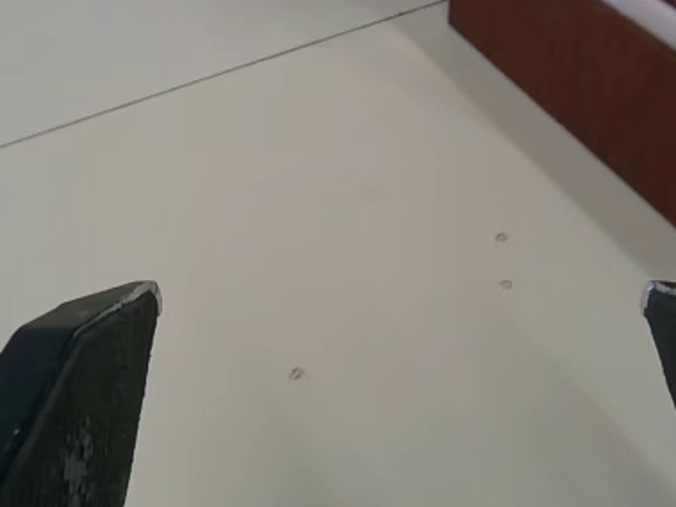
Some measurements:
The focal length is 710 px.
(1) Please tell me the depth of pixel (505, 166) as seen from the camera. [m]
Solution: 0.242 m
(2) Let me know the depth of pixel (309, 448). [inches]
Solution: 6.8 in
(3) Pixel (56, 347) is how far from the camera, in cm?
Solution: 7.2 cm
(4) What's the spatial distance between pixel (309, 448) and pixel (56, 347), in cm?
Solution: 11.0 cm
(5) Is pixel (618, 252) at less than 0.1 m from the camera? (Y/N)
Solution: N
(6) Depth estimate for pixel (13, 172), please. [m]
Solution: 0.259 m
